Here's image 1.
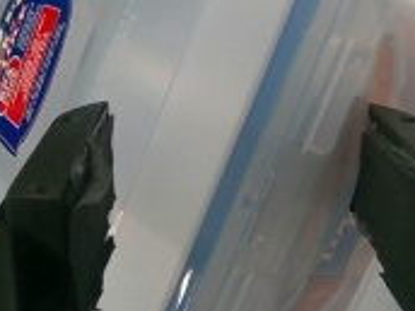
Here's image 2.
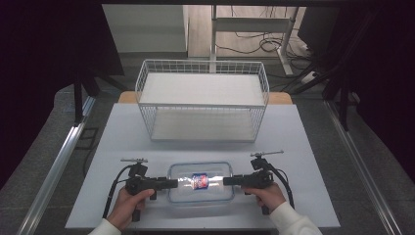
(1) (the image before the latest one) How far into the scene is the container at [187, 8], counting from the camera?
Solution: about 11.1 centimetres
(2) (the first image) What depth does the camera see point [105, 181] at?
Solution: about 8.8 centimetres
